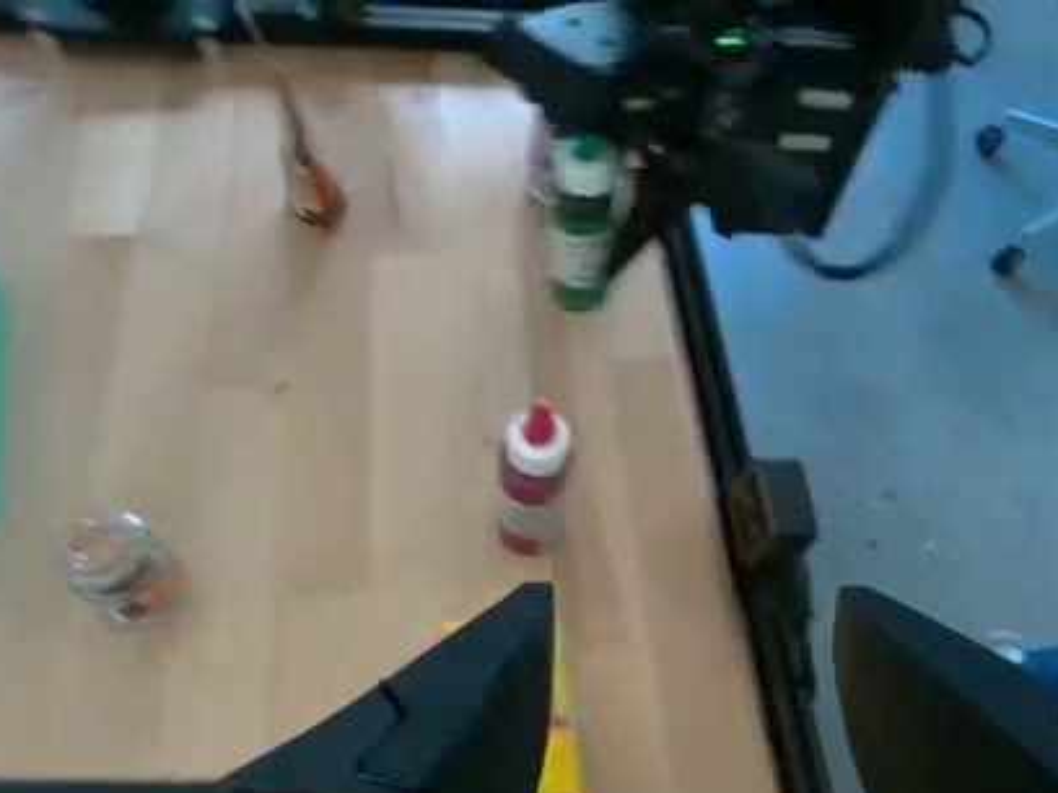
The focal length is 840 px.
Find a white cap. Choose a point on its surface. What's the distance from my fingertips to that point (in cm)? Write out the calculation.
Where the fingertips would meet: pixel (692, 621), depth ≈ 11.0 cm
White cap: pixel (535, 454), depth ≈ 37.0 cm
Forward = object depth - fingertip depth = 37.0 - 11.0 = 26.0 cm
Right of the fingertips ≈ -4.5 cm
Down from the fingertips ≈ -2.8 cm
Distance = √(forward² + right² + down²) = √(26.0² + (-4.5)² + (-2.8)²) = 26.5 cm
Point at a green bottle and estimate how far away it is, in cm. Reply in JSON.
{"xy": [587, 167], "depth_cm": 40.7}
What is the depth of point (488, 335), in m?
0.52
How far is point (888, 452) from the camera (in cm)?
153.6
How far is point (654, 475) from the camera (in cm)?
48.5
